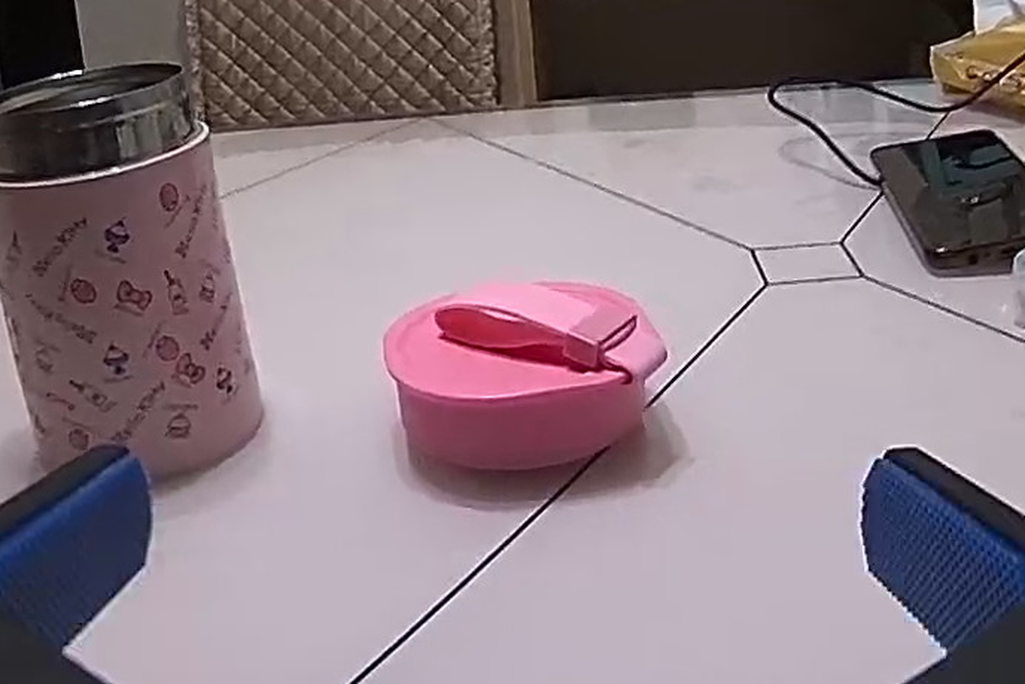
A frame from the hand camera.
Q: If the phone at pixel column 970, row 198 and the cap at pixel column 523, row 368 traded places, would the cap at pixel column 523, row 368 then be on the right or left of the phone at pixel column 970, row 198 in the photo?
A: right
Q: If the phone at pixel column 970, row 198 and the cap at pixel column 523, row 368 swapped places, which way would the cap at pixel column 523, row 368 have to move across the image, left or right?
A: right
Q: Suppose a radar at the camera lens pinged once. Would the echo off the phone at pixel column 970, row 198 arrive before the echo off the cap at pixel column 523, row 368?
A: no
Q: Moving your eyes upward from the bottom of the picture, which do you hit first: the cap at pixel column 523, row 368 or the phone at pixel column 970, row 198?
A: the cap
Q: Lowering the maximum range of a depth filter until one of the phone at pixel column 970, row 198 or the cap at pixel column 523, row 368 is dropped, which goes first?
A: the phone
